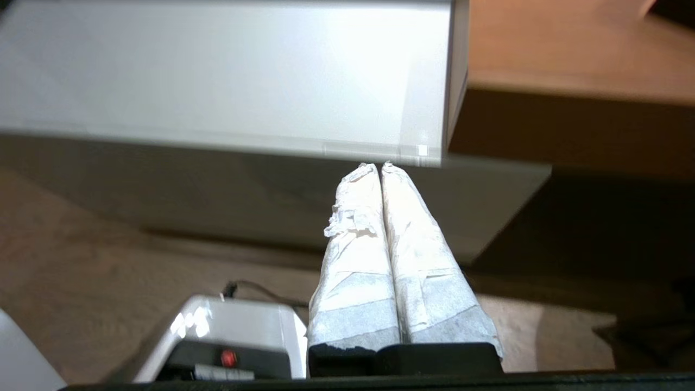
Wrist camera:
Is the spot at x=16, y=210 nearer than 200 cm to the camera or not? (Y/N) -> Y
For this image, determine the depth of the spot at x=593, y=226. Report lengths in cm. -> It's about 107.3 cm away.
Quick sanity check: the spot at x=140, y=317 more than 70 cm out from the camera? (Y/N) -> Y
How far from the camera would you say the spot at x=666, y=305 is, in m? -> The spot at x=666, y=305 sits about 0.954 m away.
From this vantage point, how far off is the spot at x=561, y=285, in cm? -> I'd say 99.7 cm.
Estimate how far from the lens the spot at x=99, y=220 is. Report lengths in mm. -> Its depth is about 1203 mm.
